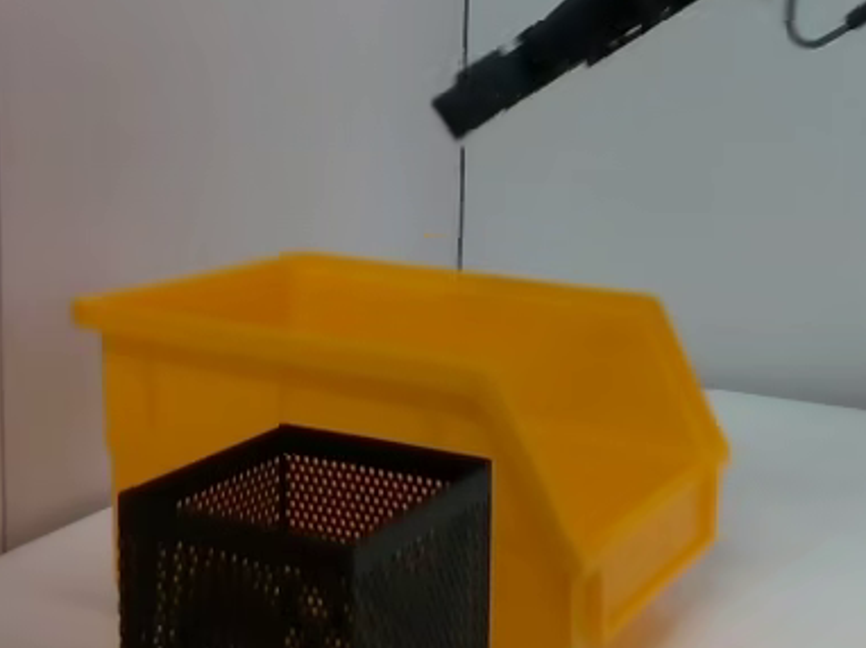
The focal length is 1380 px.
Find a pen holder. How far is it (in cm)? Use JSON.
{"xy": [304, 569], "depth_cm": 32.2}
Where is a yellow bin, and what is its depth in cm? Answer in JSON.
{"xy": [565, 384], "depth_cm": 56.8}
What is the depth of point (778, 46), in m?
0.85
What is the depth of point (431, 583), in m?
0.35
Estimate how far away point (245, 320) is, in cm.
59.3
